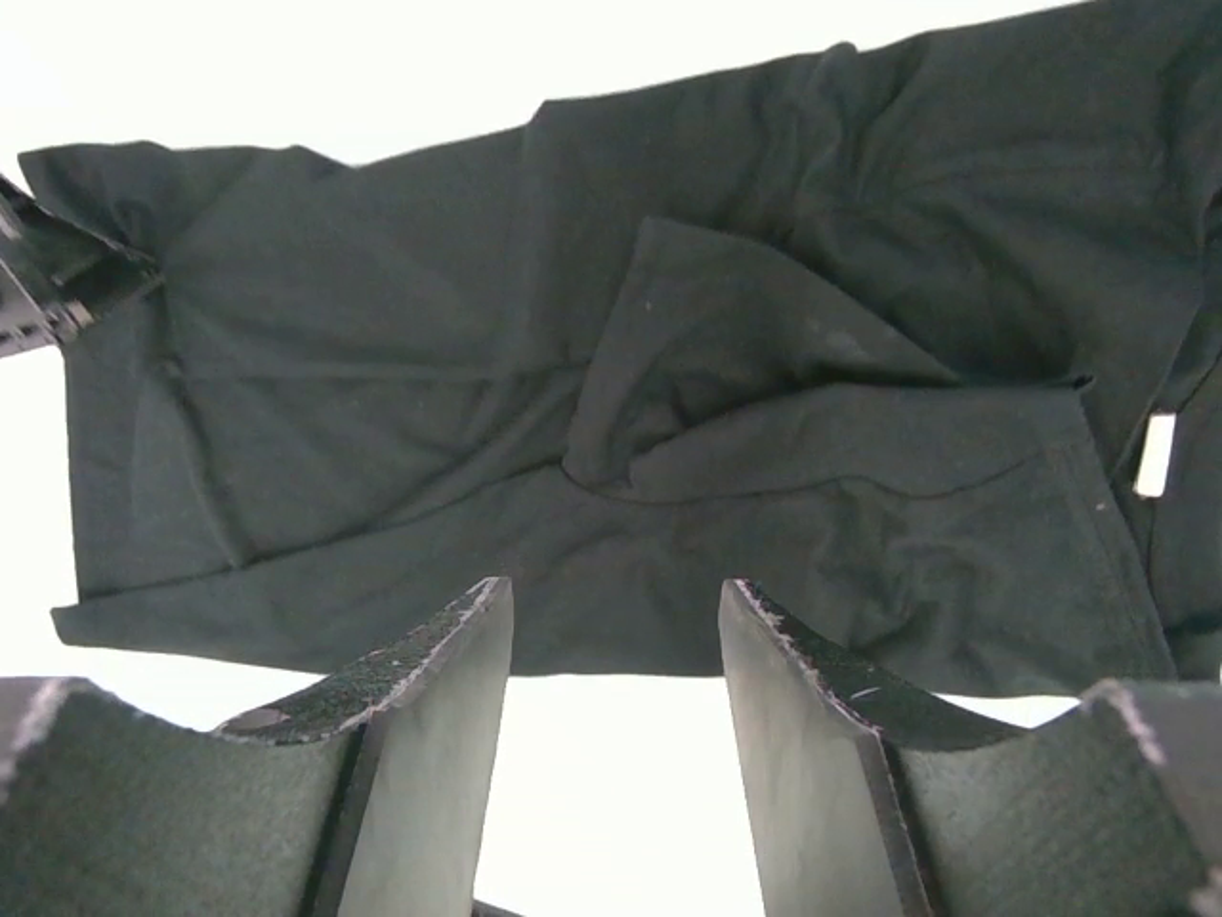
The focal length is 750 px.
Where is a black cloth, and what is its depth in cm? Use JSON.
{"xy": [829, 325], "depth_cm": 30.2}
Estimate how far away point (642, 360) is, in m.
0.35
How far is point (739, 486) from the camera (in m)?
0.33
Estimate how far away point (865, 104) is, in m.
0.30
